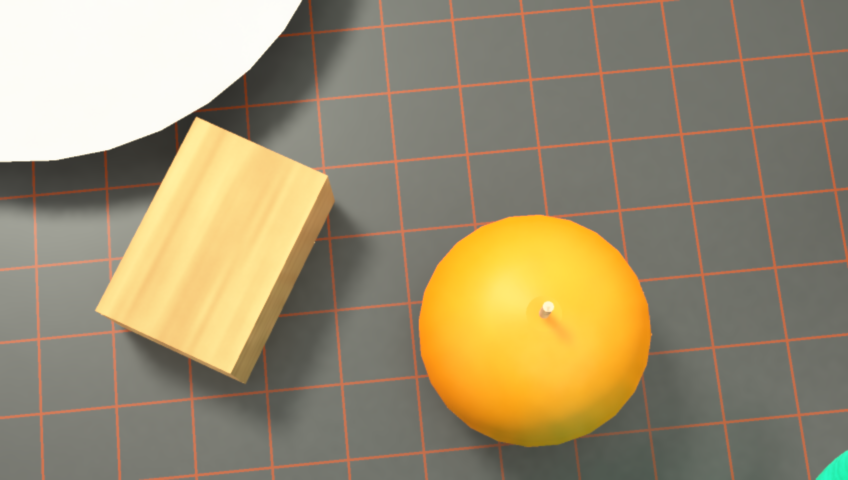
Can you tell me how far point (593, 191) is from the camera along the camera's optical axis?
35.5 cm

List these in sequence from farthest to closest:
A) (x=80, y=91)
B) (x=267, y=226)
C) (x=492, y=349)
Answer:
(x=80, y=91)
(x=267, y=226)
(x=492, y=349)

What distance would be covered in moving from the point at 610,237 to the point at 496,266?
6.6 centimetres

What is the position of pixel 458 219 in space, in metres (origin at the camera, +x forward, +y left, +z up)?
(0.353, -0.010, 0.006)

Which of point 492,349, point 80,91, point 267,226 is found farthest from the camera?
point 80,91

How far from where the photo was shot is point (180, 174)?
0.33 metres

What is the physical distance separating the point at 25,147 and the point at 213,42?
60 millimetres

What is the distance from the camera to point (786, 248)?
0.35 m

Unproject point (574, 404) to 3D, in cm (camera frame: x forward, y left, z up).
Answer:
(29.5, -3.6, -4.0)

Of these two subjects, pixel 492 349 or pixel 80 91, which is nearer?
pixel 492 349

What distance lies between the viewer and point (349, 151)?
0.36 meters

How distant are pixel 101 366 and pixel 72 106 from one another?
0.07 metres

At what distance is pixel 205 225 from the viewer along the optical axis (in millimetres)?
324

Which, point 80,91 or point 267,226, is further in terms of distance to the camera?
point 80,91

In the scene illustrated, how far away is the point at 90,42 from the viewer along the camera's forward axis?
0.36 meters

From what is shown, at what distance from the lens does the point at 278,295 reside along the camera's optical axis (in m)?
0.33

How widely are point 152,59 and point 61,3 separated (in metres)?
0.04

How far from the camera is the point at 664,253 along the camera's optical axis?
1.152 ft

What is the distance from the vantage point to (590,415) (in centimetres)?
30.0

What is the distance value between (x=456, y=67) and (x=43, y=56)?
0.12 meters

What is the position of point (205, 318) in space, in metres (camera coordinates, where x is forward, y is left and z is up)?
(0.319, 0.057, -0.021)

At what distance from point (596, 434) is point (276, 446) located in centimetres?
8.9
